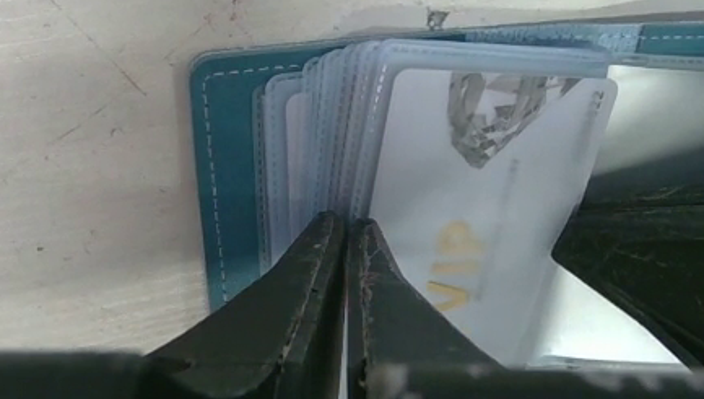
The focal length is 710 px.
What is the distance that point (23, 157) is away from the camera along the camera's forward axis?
0.433ft

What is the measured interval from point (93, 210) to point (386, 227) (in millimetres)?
61

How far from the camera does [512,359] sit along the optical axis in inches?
7.55

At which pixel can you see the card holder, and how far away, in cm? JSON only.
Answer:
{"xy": [230, 135], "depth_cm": 14.2}

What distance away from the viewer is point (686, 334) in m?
0.158

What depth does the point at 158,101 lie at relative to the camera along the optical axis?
0.135 m

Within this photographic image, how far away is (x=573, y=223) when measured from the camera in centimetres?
16.6

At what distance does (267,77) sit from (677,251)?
0.314 feet

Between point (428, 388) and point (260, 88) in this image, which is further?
point (260, 88)

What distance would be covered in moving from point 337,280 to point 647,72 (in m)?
0.096

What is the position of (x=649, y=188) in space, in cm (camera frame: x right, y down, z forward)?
(7.6, -0.3, 17.8)

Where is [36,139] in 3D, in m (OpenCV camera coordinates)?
(-0.058, -0.011, 0.131)

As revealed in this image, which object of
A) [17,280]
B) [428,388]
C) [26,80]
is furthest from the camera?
[17,280]

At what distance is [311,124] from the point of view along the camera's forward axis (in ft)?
0.470

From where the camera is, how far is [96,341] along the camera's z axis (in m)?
0.161

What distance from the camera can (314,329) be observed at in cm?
8.8

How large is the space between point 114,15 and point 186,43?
14 millimetres
